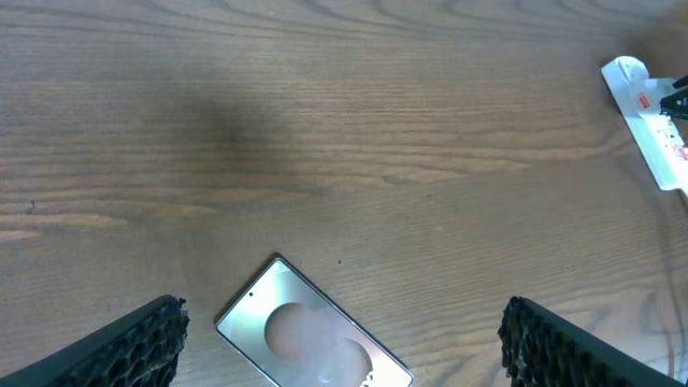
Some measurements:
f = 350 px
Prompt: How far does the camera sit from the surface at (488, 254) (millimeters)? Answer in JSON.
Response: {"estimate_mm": 377}

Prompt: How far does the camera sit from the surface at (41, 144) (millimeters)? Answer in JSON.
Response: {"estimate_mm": 293}

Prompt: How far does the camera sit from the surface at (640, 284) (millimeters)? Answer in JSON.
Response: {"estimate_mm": 421}

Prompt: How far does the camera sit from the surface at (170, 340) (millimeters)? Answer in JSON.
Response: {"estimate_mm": 94}

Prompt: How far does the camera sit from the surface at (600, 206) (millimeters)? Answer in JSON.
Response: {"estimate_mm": 445}

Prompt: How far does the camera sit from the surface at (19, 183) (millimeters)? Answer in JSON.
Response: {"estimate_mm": 279}

